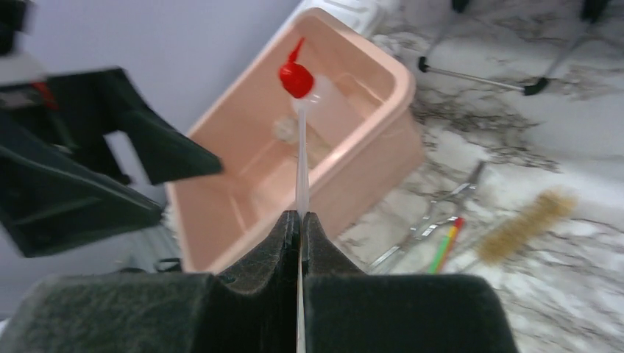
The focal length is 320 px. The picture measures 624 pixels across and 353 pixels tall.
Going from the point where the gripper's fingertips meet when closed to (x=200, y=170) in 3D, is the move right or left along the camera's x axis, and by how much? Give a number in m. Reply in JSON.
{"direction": "left", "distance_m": 0.086}

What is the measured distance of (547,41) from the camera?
1.171 ft

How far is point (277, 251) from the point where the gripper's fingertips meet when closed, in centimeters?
5.5

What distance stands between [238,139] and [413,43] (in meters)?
0.291

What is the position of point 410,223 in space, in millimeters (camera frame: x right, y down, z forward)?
(110, 51, 365)

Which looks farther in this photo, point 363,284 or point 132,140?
point 132,140

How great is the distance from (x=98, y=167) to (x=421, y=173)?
32.6cm

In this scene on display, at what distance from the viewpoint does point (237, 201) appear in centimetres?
48.9

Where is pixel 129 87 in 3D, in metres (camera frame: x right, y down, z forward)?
(-0.149, -0.074, 0.257)

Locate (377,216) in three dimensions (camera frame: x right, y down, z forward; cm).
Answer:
(7.7, 4.7, 39.1)

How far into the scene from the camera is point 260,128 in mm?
461

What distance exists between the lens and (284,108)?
17.99 inches

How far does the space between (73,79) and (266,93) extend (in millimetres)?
234

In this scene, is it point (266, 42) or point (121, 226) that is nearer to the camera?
point (121, 226)

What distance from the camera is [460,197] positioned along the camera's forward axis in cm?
34.5

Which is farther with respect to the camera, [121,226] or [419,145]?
[419,145]

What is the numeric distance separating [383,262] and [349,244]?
0.050 m

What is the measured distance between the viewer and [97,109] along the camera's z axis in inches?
9.58

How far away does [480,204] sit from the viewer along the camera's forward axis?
0.331m

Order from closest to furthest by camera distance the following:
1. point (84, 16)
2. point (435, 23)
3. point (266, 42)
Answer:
point (435, 23) < point (84, 16) < point (266, 42)

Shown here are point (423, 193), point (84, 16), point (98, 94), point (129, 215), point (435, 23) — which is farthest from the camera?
point (84, 16)

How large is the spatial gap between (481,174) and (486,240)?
7.1 centimetres

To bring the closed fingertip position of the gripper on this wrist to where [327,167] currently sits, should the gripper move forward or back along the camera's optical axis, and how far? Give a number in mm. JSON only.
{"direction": "forward", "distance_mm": 124}

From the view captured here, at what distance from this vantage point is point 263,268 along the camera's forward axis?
3.20 inches

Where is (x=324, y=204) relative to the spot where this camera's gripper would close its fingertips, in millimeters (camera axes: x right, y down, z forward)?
(15, 8, 172)

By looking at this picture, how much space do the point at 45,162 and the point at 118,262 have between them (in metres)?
0.619

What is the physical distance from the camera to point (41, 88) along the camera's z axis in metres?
0.214
